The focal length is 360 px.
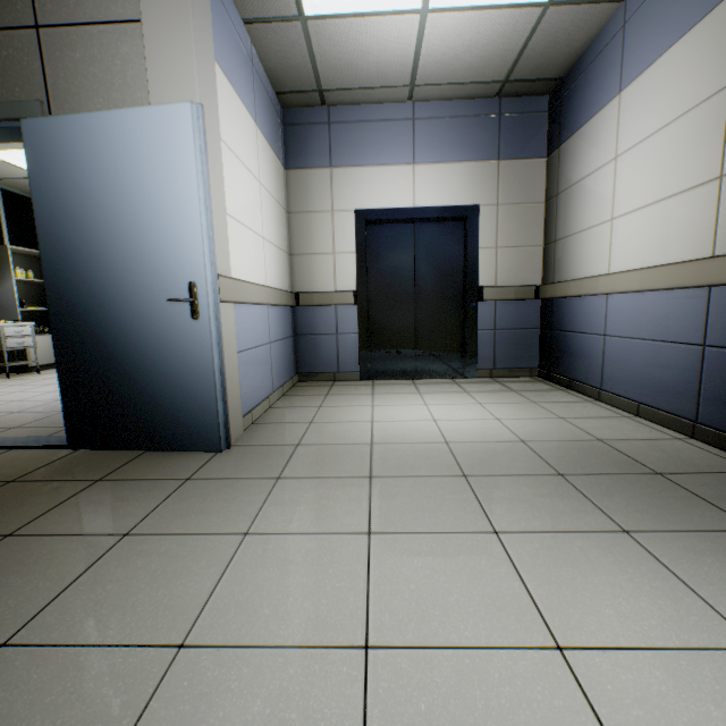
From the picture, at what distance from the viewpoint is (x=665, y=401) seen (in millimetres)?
2598

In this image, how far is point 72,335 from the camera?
229cm

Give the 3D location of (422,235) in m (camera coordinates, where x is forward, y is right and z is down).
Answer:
(4.56, 0.75, -1.60)

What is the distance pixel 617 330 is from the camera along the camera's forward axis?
3.09 m

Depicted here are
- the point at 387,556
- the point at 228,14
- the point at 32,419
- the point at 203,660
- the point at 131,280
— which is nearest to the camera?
the point at 203,660

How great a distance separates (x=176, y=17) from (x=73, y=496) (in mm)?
2707

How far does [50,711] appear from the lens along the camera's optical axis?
82cm

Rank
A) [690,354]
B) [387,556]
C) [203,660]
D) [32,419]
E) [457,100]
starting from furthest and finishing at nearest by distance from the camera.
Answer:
[457,100] > [32,419] > [690,354] > [387,556] > [203,660]

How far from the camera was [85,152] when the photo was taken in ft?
6.92

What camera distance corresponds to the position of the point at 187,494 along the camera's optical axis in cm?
182

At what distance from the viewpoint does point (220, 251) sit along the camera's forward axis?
7.89 feet

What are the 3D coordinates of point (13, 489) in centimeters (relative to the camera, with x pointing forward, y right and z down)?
(192, -185, 67)

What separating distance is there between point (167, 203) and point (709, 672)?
2.84 metres

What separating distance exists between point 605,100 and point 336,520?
160 inches

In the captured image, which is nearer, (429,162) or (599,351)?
(599,351)

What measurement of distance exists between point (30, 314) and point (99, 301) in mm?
6576

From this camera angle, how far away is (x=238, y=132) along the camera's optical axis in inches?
113

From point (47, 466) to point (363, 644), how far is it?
229 cm

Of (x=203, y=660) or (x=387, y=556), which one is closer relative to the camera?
(x=203, y=660)

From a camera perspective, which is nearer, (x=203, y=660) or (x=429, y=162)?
(x=203, y=660)

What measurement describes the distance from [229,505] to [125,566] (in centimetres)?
46

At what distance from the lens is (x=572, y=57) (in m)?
3.55

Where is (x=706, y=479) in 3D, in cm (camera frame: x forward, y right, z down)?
(182, 172, 58)
